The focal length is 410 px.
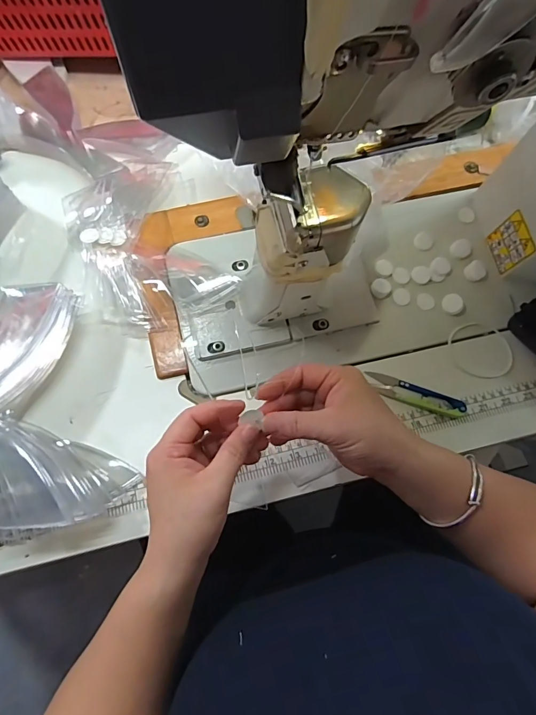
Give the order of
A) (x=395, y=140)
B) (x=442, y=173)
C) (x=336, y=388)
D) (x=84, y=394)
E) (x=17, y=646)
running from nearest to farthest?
(x=395, y=140) → (x=336, y=388) → (x=84, y=394) → (x=442, y=173) → (x=17, y=646)

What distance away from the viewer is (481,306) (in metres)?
0.46

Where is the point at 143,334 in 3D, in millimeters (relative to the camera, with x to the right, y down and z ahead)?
(-133, -25, 436)

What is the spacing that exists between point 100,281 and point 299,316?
0.22m

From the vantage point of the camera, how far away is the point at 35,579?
1022mm

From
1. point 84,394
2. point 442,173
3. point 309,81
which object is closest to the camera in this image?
point 309,81

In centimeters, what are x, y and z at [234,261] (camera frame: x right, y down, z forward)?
(-3.6, -10.5, 44.4)

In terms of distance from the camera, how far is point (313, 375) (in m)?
0.33

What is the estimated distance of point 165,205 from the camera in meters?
0.49

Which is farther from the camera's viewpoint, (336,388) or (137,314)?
(137,314)

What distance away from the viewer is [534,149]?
0.39 meters

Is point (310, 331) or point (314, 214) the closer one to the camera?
point (314, 214)

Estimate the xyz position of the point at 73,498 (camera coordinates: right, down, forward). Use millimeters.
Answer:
(-160, 116, 334)

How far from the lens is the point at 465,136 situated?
0.57m

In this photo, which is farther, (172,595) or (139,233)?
(139,233)

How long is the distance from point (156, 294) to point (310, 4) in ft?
1.14

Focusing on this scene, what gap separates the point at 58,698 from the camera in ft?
0.97

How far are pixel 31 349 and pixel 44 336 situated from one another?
0.66 inches

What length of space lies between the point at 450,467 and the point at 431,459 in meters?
0.02

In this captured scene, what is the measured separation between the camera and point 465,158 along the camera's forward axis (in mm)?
506

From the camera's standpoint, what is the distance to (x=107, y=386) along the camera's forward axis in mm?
425

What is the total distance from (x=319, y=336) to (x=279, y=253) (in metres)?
0.16

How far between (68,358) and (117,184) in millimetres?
213
